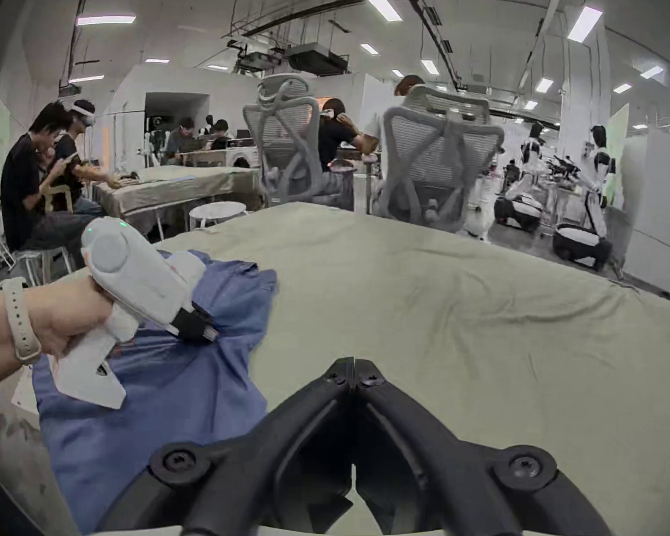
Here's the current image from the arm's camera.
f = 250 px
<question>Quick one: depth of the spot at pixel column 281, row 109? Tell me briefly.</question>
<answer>The camera is separated from the spot at pixel column 281, row 109 by 107.8cm.</answer>
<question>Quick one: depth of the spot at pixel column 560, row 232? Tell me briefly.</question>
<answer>The camera is separated from the spot at pixel column 560, row 232 by 188.3cm.</answer>
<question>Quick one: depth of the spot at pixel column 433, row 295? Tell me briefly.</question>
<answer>The camera is separated from the spot at pixel column 433, row 295 by 49.9cm.</answer>
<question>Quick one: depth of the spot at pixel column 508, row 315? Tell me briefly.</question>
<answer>The camera is separated from the spot at pixel column 508, row 315 by 42.5cm.</answer>
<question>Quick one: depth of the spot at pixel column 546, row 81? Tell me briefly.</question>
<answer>The camera is separated from the spot at pixel column 546, row 81 by 327.0cm.</answer>
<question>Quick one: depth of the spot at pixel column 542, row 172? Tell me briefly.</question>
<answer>The camera is separated from the spot at pixel column 542, row 172 by 228.7cm.</answer>
